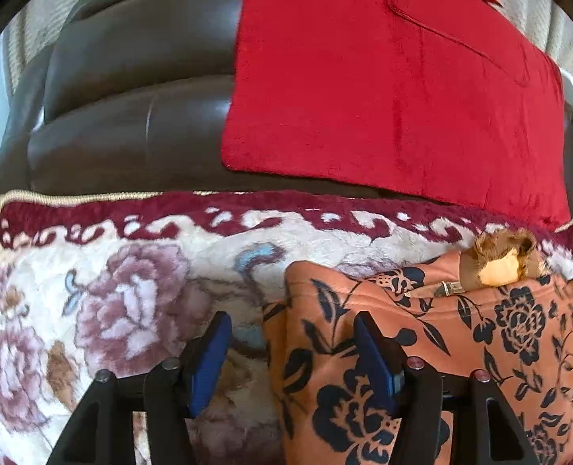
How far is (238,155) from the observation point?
299 mm

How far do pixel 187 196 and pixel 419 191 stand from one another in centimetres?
32.3

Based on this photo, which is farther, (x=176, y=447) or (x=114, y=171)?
(x=114, y=171)

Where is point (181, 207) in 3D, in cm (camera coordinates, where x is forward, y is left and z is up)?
(25.4, 11.6, 2.9)

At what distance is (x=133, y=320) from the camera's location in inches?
6.01

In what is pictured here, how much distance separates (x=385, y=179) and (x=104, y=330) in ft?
1.210

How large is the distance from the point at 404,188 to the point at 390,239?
0.140m

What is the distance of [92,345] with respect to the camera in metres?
0.132

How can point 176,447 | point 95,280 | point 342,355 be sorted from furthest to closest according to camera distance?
point 95,280 → point 342,355 → point 176,447

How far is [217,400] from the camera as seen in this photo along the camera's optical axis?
4.64 inches

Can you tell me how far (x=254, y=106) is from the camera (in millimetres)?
291

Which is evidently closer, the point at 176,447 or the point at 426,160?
the point at 176,447

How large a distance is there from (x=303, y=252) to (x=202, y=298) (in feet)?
0.293

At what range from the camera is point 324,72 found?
29.0 cm

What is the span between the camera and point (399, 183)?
0.324 metres

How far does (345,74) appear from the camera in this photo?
0.291 meters

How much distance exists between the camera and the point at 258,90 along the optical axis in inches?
11.35

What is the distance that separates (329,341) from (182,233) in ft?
0.561

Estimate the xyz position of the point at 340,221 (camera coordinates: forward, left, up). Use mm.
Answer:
(239, -53, 12)

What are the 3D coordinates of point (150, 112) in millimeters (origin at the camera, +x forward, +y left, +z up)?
(290, 200, 182)

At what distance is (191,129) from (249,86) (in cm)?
9.7

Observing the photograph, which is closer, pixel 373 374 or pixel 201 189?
pixel 373 374

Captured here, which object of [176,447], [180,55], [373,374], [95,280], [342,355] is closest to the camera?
[176,447]
